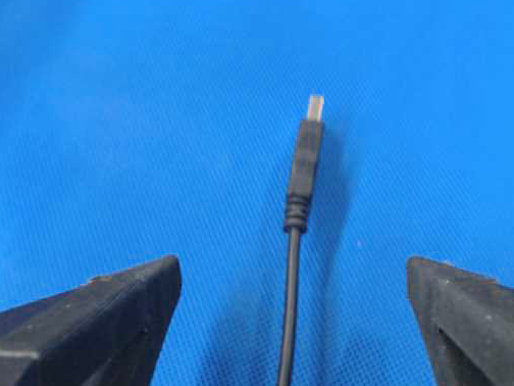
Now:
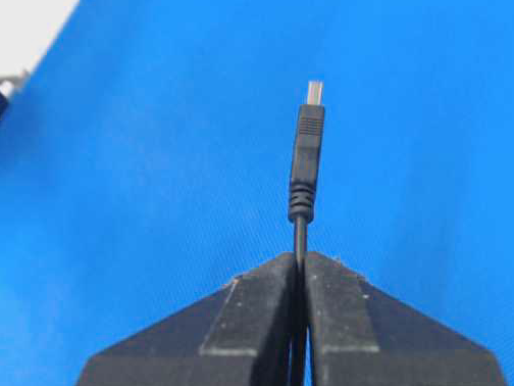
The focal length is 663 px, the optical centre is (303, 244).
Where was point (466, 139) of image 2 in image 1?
[474, 69]
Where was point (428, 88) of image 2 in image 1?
[428, 14]
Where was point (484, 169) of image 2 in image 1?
[497, 102]
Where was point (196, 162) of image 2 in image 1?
[153, 95]
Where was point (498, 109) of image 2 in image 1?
[510, 37]
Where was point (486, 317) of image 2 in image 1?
[506, 270]
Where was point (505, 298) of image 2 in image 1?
out of view
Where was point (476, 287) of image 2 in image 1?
[492, 235]
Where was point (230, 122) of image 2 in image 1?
[195, 50]
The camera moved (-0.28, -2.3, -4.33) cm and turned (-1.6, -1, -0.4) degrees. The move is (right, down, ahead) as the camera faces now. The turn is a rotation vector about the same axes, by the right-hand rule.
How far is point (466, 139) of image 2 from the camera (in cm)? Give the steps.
Same point in image 1: (474, 69)
Lens distortion: small
Without the rotation = (474, 69) rotated by (1.6, 1, 0.4) degrees = (489, 49)
Shift in y = 49 − 139 = -90 px
Pixels from centre = 49 − 244 = -195 px
Depth = (focal length × move down − pixels from centre × move ahead) / shift = (663 × (-2.3) − (-195) × (-4.33)) / (-90) = (-1524.9 − 844.35) / (-90) = -2369.25 / (-90) = 26.3 cm
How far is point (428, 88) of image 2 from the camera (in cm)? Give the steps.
Same point in image 1: (428, 14)
Lens distortion: small
Without the rotation = (428, 14) rotated by (1.6, 1, 0.4) degrees = (443, -7)
Shift in y = -7 − 88 = -95 px
Pixels from centre = -7 − 244 = -251 px
Depth = (focal length × move down − pixels from centre × move ahead) / shift = (663 × (-2.3) − (-251) × (-4.33)) / (-95) = (-1524.9 − 1086.83) / (-95) = -2611.73 / (-95) = 27.5 cm
